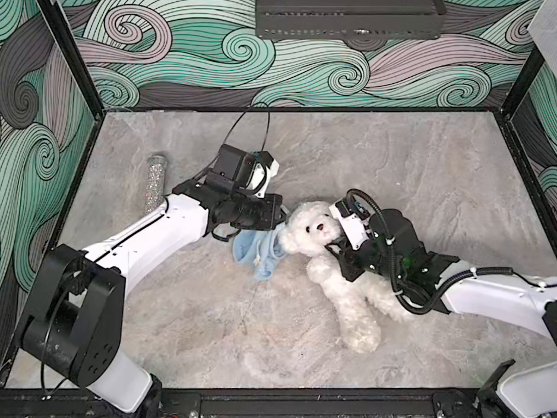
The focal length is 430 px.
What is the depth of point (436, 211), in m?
1.02
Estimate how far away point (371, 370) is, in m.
0.80
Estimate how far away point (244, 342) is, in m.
0.83
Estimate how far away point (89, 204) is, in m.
1.03
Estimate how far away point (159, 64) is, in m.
1.15
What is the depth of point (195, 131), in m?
1.20
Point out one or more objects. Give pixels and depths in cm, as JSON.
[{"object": "black base mounting rail", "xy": [450, 412], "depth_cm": 74.5}]
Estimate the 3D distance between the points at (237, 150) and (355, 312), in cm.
36.9
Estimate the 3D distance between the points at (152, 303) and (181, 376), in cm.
15.6
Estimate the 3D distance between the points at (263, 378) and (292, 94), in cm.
73.0
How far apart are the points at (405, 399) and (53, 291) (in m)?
0.64
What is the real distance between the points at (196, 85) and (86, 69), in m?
0.29
